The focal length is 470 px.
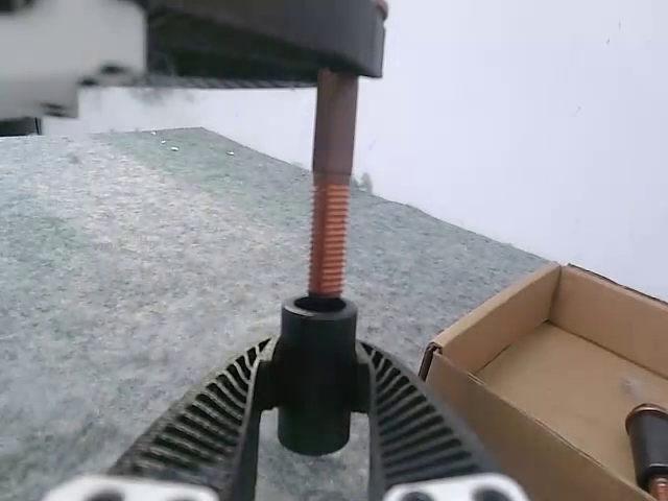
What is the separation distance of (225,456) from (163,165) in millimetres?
456

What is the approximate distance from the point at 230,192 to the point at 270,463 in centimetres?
30.7

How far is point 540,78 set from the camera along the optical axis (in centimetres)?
38.6

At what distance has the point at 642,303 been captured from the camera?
26.3 centimetres

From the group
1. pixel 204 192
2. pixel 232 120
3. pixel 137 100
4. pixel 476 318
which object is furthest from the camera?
pixel 137 100

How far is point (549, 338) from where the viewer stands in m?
0.283

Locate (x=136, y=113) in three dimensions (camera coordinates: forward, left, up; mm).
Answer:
(743, 327, 217)

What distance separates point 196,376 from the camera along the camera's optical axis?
21.6cm

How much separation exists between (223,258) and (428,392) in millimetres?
247

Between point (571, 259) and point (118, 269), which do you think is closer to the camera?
point (118, 269)

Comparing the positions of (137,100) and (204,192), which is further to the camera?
(137,100)

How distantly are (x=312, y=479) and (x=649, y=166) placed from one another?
33.4 cm

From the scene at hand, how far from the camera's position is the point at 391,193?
493mm

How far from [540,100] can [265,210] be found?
24.9 centimetres

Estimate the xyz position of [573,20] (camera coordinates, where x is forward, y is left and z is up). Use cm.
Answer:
(36.3, -17.6, 17.8)

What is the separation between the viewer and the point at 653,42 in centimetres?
33.6

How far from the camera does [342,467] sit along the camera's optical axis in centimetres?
18.3

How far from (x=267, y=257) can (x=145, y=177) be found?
18.8cm

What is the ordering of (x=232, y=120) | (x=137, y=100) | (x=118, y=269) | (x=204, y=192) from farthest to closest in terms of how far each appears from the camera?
(x=137, y=100), (x=232, y=120), (x=204, y=192), (x=118, y=269)

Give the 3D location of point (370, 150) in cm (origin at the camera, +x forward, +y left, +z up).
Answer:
(49.9, -2.7, 10.7)

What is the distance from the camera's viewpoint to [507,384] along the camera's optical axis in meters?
0.234

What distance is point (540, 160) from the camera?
15.73 inches

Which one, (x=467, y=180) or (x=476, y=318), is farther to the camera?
(x=467, y=180)
